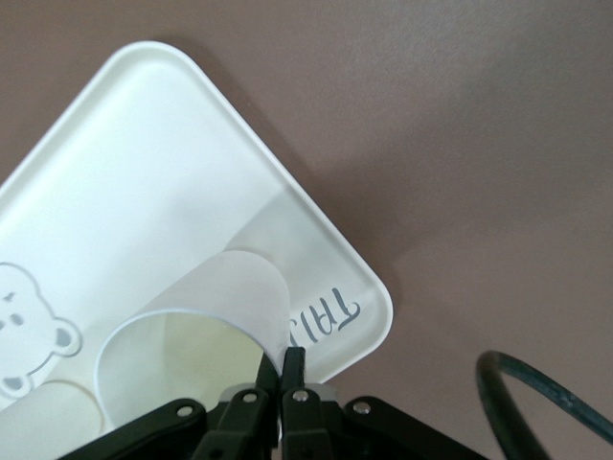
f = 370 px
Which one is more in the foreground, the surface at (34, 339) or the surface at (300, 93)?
The surface at (300, 93)

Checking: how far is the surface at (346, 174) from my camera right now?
~214 mm

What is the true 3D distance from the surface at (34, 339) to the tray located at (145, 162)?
~161 mm

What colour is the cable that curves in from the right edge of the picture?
Dark green or black

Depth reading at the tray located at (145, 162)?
~218 mm

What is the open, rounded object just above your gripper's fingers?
It is a white cup lying on its side.

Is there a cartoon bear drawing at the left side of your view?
Yes, part of a cartoon bear can be seen there.

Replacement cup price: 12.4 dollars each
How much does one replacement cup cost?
12.4 dollars

